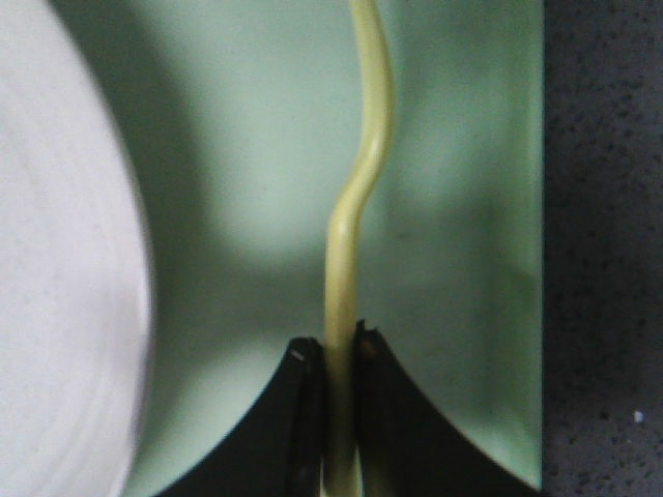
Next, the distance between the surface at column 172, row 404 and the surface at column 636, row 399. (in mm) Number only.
128
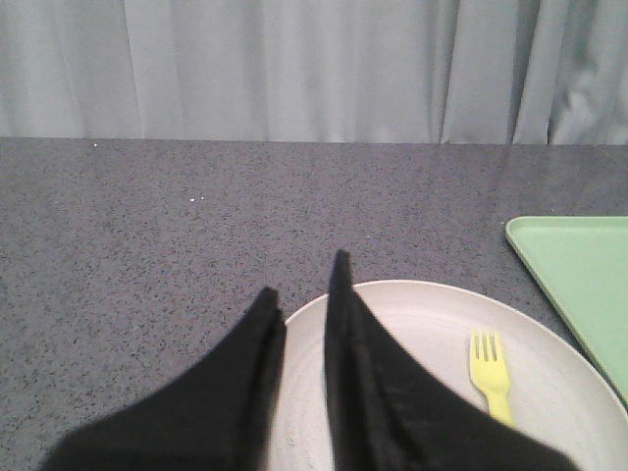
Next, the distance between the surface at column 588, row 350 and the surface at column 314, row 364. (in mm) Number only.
204
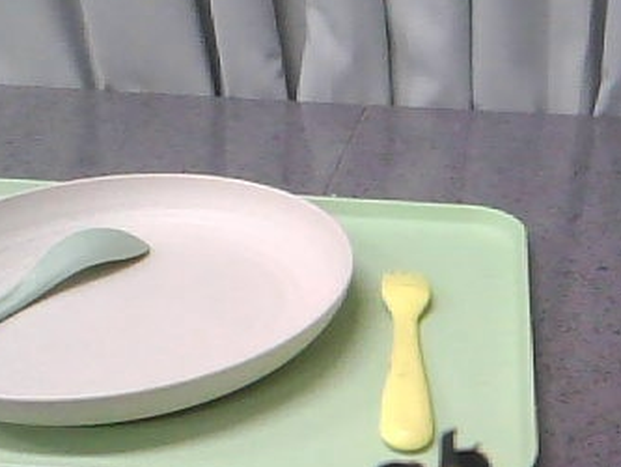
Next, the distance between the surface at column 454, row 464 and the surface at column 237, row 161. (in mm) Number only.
576
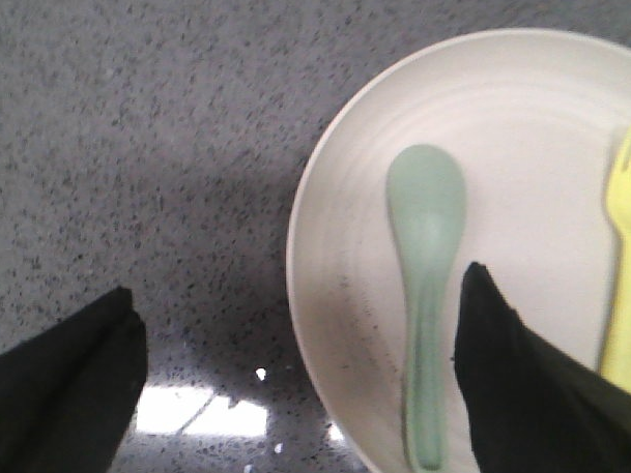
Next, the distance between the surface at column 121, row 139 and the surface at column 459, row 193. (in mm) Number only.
166
